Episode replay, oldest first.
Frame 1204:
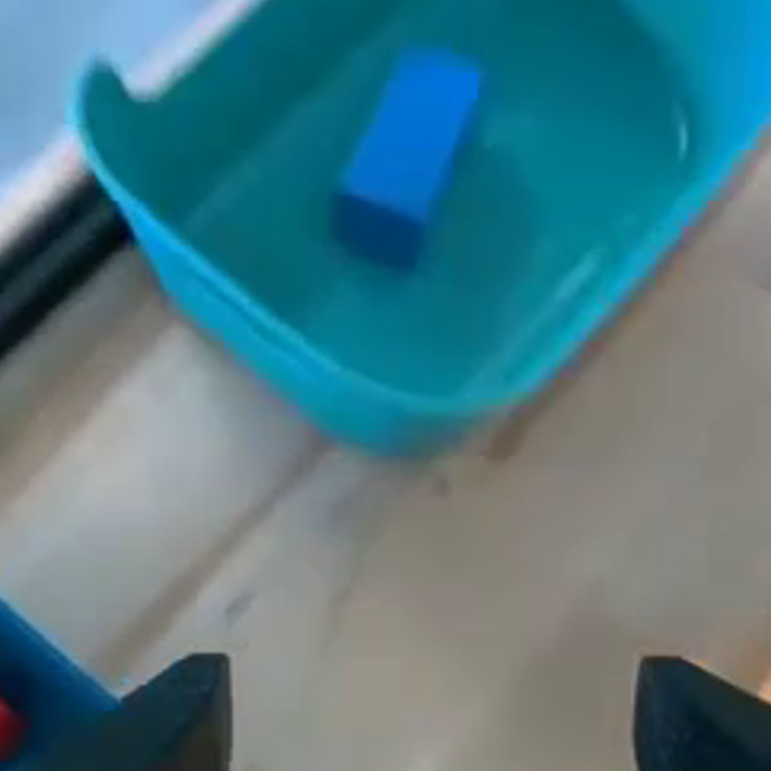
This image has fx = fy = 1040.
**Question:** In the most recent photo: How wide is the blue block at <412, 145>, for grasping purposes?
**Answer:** 1.1 in

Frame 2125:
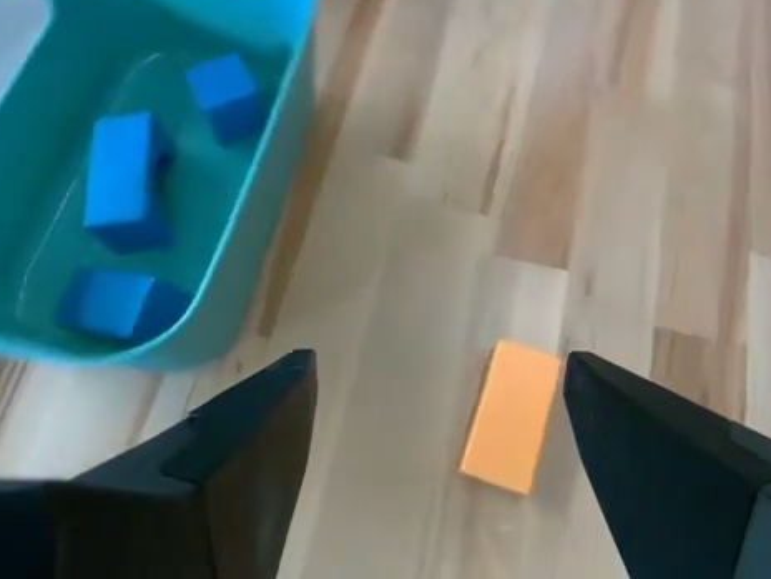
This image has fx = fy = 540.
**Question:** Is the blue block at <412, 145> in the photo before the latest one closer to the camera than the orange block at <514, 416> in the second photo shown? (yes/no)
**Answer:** no

